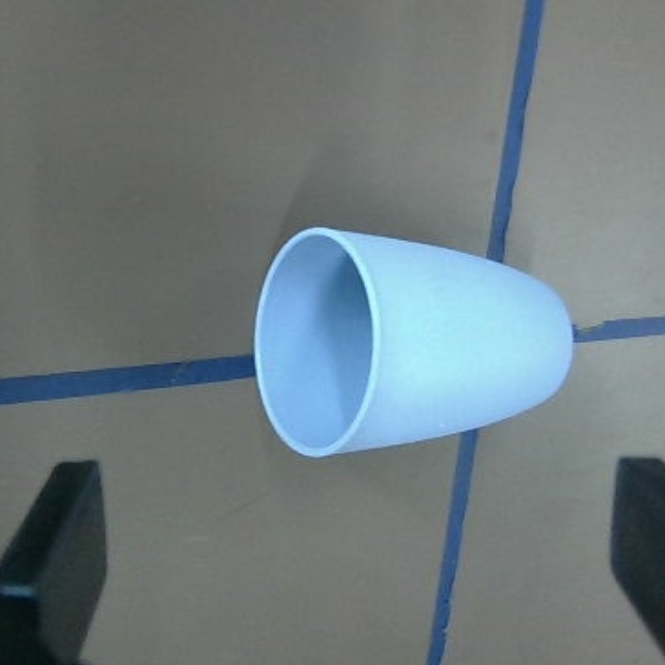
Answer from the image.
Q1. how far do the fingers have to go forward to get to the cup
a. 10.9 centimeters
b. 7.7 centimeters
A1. a

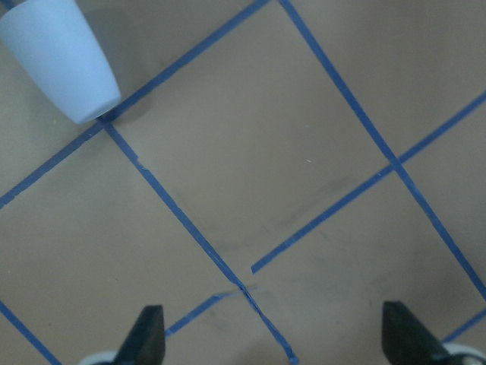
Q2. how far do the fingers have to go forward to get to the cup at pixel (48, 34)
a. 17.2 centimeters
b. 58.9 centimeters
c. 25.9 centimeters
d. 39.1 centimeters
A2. a

